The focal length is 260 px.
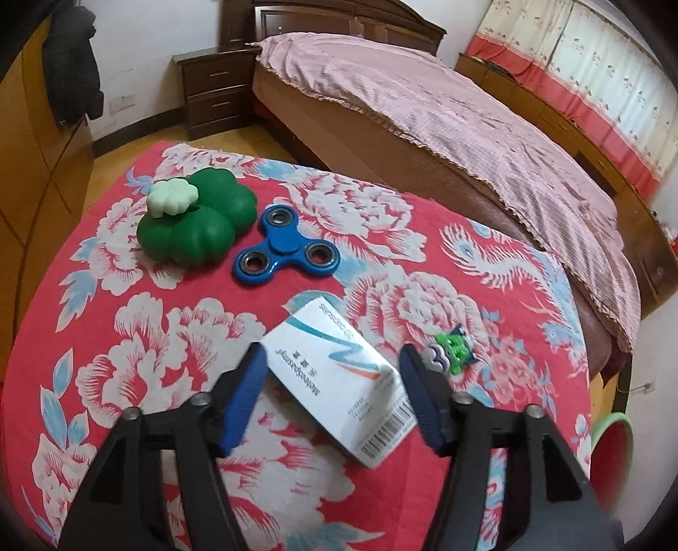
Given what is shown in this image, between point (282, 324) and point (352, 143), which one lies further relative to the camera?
point (352, 143)

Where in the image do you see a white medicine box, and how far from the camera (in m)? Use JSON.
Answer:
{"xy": [339, 377], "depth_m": 0.121}

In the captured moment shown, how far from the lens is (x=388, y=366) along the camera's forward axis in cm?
12.8

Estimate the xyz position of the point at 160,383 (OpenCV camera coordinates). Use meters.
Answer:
(-0.101, 0.059, 0.117)

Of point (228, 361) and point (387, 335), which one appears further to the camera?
point (387, 335)

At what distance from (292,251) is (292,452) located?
124 mm

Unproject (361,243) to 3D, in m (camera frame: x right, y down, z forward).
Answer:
(0.020, -0.028, 0.200)

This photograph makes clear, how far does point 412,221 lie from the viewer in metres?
0.226

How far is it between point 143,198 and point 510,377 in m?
0.352

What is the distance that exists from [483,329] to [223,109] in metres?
1.538

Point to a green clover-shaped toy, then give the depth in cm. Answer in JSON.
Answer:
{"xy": [196, 217], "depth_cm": 15.0}

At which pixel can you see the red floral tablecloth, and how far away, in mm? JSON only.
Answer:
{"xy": [127, 323], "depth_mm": 130}

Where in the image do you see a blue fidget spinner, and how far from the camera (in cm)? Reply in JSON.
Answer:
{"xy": [287, 247], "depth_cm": 17.2}

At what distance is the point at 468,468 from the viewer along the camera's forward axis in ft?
0.148

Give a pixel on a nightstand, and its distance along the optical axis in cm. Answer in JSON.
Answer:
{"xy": [216, 91], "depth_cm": 99.5}

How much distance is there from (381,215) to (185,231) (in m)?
0.159

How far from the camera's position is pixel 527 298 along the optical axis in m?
0.208

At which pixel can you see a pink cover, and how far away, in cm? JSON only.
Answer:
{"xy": [466, 109], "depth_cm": 84.1}

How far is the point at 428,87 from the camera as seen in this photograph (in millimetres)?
919

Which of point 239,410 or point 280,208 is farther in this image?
point 280,208

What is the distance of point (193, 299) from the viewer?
0.149m

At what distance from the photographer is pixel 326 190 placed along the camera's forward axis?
0.228 m

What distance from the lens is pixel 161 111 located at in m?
1.097
